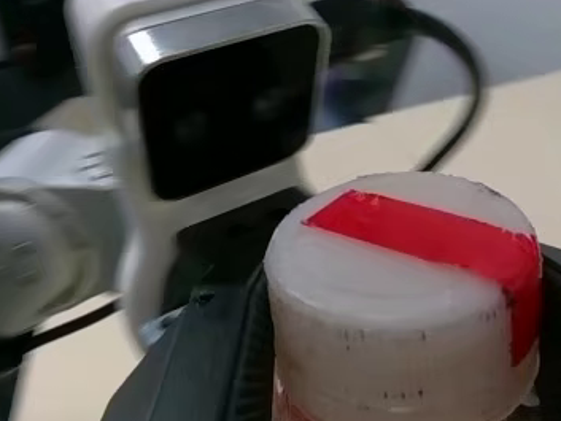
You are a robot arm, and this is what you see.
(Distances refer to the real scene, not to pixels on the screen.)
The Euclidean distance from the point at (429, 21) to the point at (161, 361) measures 11 cm.
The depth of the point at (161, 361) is 7 cm.
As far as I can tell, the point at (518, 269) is 8 cm from the camera.
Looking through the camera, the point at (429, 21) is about 15 cm away.
